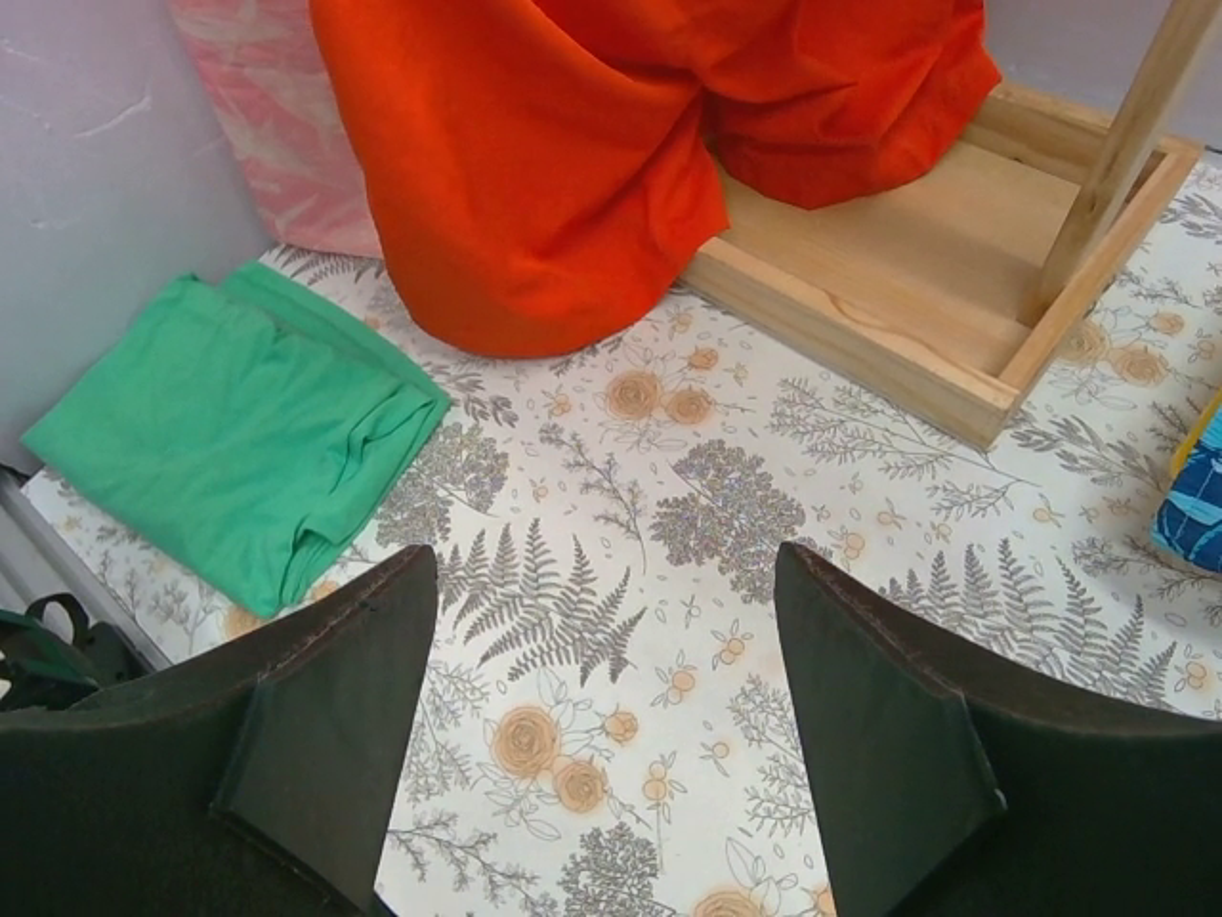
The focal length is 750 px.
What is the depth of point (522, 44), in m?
0.423
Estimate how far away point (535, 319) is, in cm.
52.7
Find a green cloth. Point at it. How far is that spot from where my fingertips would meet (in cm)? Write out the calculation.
Where the fingertips would meet: pixel (604, 563), depth ≈ 14.9 cm
Green cloth: pixel (249, 425), depth ≈ 54.9 cm
Forward = object depth − fingertip depth = 54.9 − 14.9 = 40.0 cm
Right of the fingertips ≈ -26.5 cm
Down from the fingertips ≈ -5.0 cm
Total distance = √(forward² + right² + down²) = √(40.0² + (-26.5)² + (-5.0)²) = 48.2 cm
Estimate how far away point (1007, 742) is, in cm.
6.2
